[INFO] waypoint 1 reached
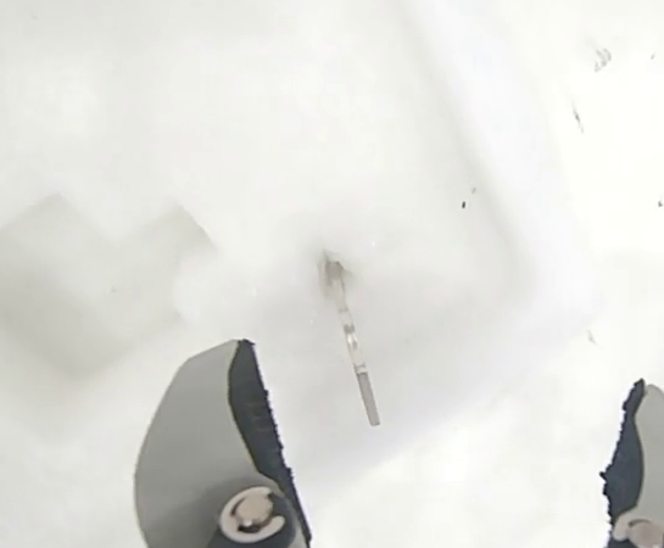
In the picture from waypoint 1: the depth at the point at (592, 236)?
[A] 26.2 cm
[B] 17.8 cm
[B]
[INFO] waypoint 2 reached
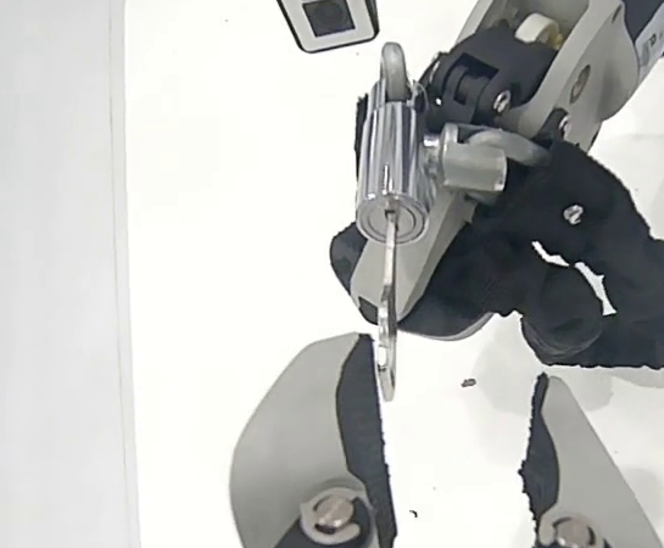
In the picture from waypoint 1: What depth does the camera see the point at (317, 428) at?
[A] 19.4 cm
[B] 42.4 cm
[A]
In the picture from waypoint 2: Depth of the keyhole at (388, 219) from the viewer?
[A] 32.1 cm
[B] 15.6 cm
[B]
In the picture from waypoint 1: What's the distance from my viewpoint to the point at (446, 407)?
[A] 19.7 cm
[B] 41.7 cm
[A]
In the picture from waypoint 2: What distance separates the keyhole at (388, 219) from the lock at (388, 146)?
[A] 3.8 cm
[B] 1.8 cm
[B]
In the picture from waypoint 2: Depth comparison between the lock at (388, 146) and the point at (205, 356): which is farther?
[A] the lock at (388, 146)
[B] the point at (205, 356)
[B]
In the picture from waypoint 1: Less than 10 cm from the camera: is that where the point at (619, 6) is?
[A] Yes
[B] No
[B]
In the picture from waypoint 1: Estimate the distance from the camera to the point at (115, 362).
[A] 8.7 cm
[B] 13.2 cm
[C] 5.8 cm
[B]
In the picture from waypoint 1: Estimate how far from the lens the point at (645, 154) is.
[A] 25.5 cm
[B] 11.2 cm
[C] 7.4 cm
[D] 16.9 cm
[D]
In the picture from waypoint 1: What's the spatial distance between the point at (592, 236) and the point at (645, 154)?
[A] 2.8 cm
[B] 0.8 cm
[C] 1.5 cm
[A]
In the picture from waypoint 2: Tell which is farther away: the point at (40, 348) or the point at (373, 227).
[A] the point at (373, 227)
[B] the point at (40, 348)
[B]
